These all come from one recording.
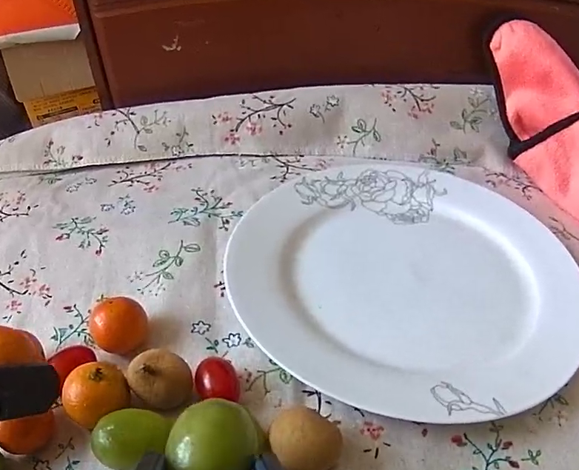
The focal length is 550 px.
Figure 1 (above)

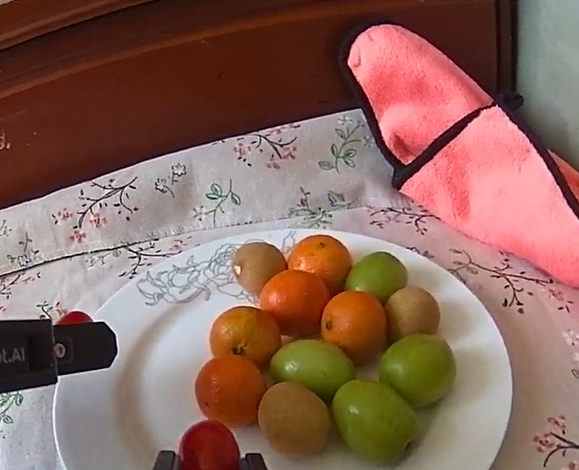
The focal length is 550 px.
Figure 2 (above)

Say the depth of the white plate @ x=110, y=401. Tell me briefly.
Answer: About 23.1cm.
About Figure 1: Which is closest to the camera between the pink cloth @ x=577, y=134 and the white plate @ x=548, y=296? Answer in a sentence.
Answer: The white plate is in front.
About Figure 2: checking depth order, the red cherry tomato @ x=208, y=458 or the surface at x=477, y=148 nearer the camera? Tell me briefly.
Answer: The red cherry tomato @ x=208, y=458.
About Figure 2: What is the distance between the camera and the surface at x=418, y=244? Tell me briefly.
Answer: Maybe 32.5cm.
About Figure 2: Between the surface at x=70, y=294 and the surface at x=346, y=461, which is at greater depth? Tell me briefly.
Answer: Probably the surface at x=70, y=294.
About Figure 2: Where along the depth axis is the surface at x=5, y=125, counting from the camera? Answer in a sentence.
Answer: It's about 34.7cm away.
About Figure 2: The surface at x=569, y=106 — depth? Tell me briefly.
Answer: Around 34.6cm.
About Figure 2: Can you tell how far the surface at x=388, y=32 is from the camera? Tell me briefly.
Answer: Close to 34.4cm.
